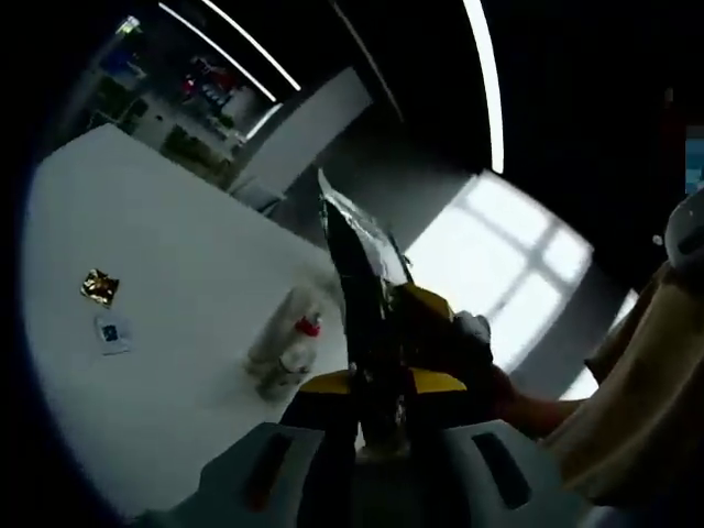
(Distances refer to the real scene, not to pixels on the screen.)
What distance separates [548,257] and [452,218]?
1203 millimetres

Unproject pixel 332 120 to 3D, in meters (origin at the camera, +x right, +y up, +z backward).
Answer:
(-0.530, 1.882, -2.455)

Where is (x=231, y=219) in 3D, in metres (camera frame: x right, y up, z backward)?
(-0.565, 0.201, -0.778)

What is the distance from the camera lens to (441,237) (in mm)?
2547

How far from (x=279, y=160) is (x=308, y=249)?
1748 mm

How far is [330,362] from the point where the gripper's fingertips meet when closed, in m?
0.48

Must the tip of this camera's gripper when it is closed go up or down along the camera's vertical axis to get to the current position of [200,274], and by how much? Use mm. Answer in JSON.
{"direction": "up", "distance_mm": 42}

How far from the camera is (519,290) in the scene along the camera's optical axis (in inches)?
81.04

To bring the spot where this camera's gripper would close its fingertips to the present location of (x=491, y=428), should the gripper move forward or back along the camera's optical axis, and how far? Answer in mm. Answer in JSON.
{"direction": "back", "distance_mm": 71}

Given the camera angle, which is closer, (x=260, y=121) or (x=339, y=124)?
(x=339, y=124)

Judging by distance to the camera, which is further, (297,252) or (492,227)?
(492,227)

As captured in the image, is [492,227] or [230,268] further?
[492,227]

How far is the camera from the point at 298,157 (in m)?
2.57

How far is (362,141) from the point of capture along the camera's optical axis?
10.712ft

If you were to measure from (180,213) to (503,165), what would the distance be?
9.264ft

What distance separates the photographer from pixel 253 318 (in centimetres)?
45.8

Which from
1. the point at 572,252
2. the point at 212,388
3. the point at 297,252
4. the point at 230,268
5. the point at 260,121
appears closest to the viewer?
the point at 212,388

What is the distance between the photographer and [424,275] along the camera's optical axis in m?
2.52

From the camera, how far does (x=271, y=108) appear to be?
414.4 cm

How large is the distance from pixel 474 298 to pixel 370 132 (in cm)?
292.6

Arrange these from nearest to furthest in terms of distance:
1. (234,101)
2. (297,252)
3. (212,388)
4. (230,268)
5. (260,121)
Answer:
(212,388)
(230,268)
(297,252)
(234,101)
(260,121)

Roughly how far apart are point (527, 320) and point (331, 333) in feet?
6.90

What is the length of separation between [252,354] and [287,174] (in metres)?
2.86

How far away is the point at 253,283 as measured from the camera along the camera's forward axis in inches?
22.56

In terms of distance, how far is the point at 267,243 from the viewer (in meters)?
0.90

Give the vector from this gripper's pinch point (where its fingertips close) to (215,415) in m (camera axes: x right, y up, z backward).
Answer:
(-0.208, -0.140, -0.083)

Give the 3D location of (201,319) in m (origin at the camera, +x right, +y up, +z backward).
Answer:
(-0.307, -0.087, -0.323)
